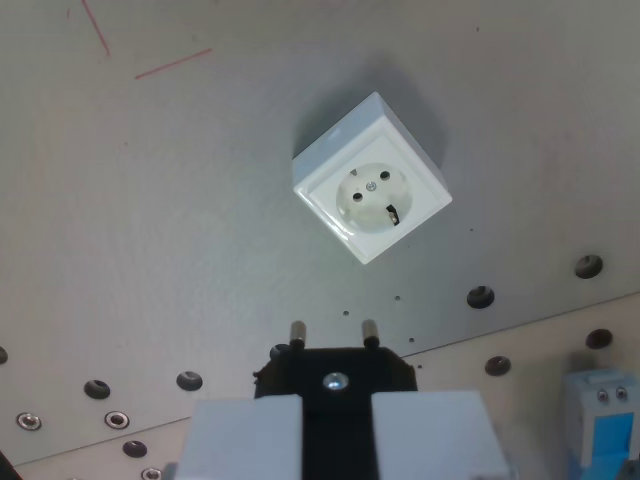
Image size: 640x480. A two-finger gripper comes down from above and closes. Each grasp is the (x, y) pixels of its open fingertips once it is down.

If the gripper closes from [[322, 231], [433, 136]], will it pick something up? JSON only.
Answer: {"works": true}

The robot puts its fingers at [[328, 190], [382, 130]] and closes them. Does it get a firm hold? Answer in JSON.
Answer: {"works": false, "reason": "too_narrow"}

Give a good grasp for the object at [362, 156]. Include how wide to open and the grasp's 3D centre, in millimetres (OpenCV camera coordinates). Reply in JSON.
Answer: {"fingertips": [[311, 221], [429, 130]], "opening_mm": 82, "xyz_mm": [26, -41, 334]}

